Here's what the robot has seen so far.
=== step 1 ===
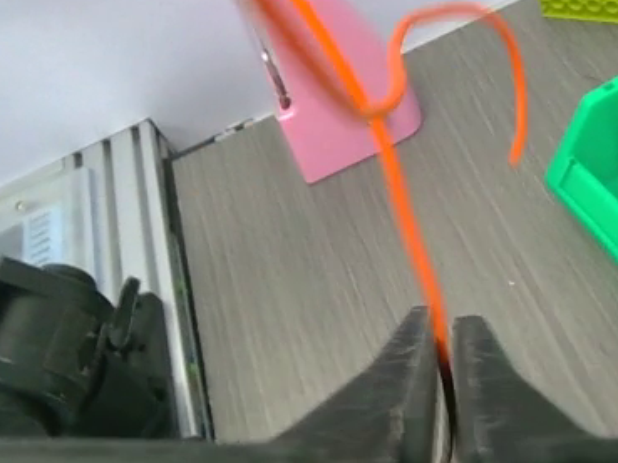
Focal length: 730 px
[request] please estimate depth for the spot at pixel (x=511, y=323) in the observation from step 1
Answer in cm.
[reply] 44 centimetres
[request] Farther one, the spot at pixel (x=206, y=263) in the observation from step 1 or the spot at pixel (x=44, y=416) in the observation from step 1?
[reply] the spot at pixel (x=206, y=263) in the observation from step 1
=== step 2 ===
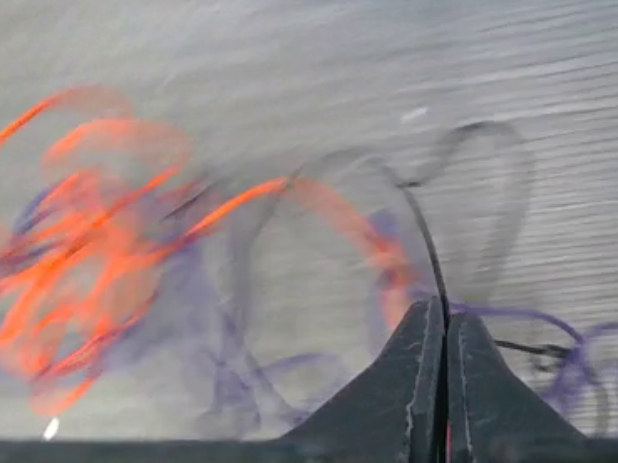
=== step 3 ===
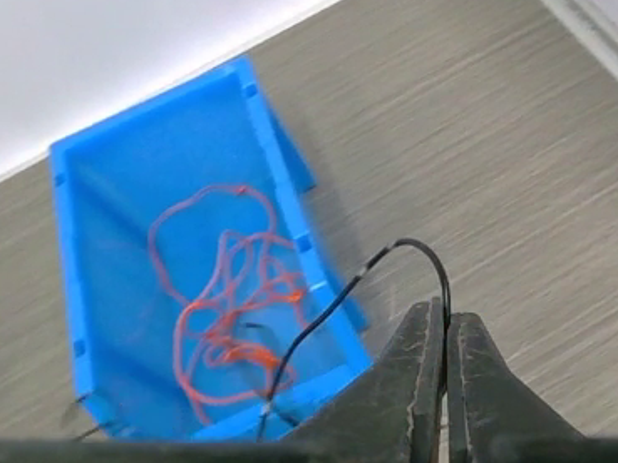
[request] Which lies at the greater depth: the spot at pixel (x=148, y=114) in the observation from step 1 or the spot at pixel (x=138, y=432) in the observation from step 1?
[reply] the spot at pixel (x=148, y=114) in the observation from step 1
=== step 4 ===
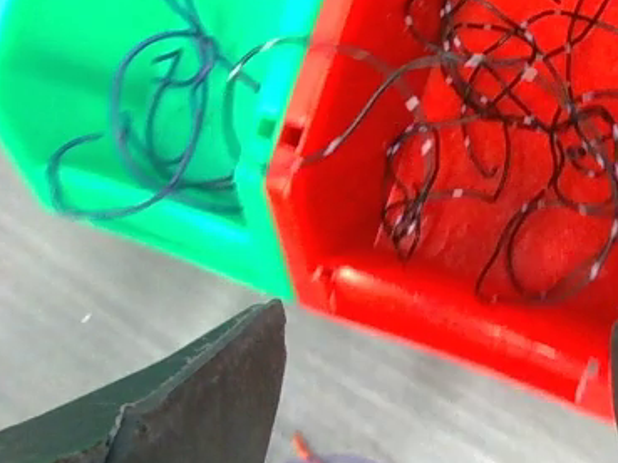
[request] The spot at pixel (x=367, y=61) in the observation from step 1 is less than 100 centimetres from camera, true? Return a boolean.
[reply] true
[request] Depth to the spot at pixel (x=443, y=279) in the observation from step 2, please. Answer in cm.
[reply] 23 centimetres
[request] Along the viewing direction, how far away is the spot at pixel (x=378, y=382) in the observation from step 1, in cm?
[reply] 10 centimetres
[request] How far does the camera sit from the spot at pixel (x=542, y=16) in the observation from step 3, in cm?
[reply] 60 centimetres
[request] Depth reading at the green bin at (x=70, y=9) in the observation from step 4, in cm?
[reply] 29 centimetres
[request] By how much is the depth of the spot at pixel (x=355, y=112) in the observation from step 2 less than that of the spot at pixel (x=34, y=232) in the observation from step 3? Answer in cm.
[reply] 43 centimetres
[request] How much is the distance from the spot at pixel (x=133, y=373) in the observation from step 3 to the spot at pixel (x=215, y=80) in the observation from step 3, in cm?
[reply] 20 centimetres
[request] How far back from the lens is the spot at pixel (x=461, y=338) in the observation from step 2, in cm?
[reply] 12 centimetres
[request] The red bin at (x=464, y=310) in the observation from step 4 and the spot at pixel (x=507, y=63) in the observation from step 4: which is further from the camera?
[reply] the spot at pixel (x=507, y=63) in the observation from step 4
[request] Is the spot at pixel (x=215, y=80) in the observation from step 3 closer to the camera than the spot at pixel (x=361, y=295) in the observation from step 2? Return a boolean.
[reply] false
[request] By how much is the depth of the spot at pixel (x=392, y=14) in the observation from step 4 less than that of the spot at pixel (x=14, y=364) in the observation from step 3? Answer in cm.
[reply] 37 centimetres
